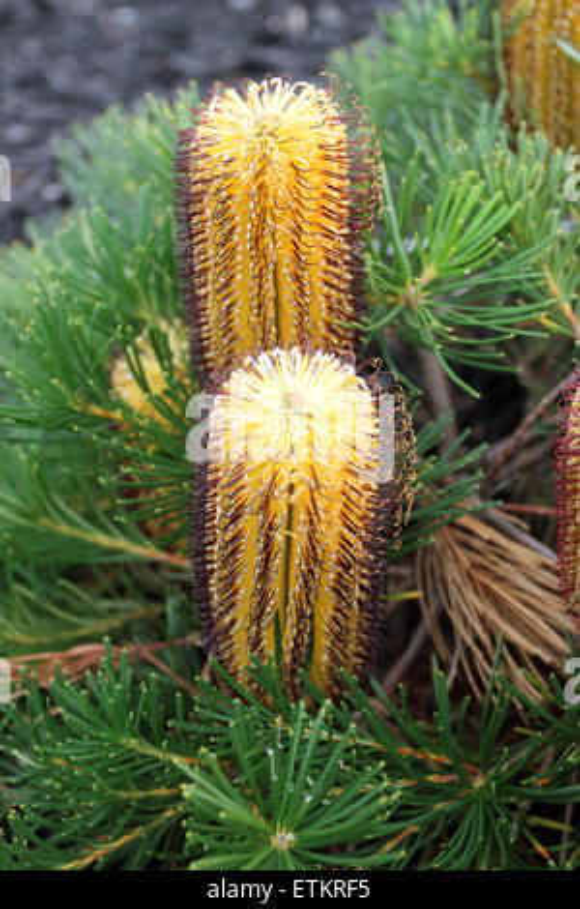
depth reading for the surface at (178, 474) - 885 mm
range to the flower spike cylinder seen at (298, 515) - 757 mm
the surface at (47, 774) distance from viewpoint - 875 mm
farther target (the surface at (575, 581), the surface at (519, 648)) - the surface at (519, 648)
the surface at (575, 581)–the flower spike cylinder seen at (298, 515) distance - 124 mm
